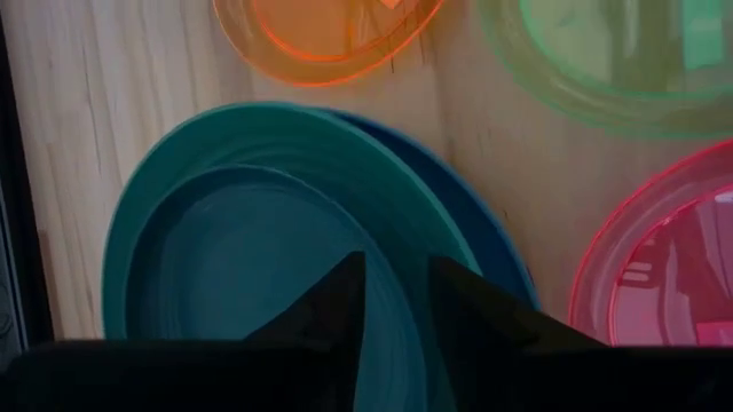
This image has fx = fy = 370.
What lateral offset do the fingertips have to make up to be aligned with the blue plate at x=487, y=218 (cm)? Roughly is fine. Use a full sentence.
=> The horizontal offset in the image from the tool tip to the blue plate at x=487, y=218 is 4 cm right.
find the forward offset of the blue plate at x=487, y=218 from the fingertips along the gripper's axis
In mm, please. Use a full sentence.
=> In the gripper's forward direction, the gap from the tips to the blue plate at x=487, y=218 measures 58 mm.
